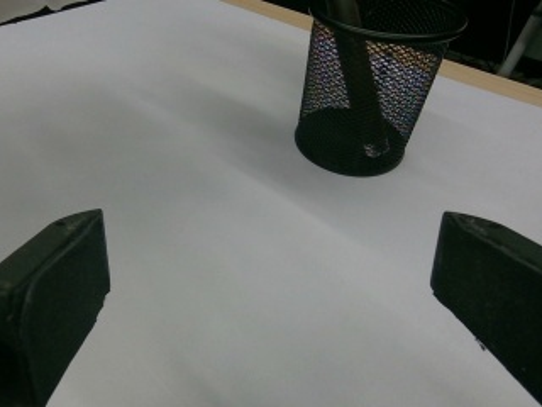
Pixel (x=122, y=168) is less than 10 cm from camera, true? No.
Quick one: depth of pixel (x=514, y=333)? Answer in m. 0.074 m.
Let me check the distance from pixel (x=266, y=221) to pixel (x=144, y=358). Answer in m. 0.104 m.
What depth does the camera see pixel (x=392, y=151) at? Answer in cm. 26.2 cm.
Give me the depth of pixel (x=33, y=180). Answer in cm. 23.4 cm.
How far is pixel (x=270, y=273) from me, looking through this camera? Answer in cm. 20.1 cm.
